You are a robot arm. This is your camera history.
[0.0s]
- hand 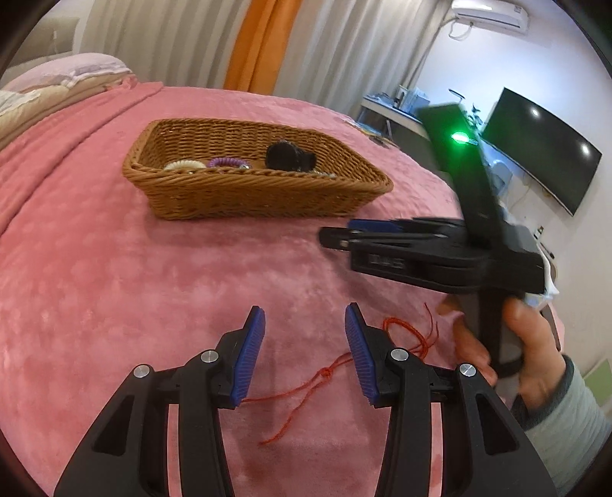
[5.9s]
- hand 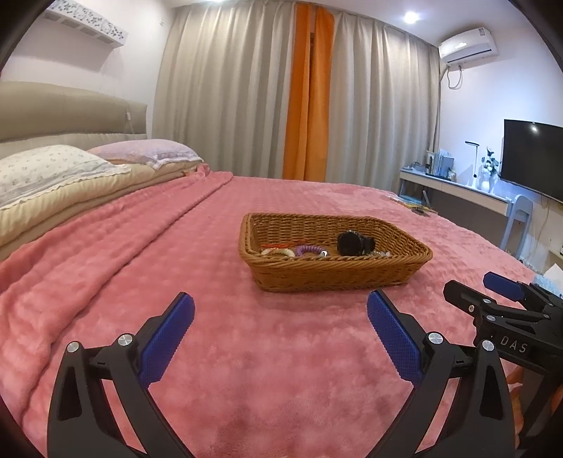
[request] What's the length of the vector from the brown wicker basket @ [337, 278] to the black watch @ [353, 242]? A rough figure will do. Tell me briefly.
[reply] roughly 3 in
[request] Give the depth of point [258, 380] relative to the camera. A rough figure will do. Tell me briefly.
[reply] Somewhere near 6 in.
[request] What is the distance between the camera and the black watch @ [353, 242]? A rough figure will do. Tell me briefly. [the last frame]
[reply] 13 in from the camera.
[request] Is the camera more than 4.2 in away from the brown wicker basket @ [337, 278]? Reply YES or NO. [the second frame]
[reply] YES
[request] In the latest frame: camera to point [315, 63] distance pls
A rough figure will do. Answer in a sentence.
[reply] The depth is 65 in.
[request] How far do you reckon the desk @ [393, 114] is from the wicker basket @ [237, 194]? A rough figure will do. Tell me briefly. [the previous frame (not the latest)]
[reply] approx 74 in
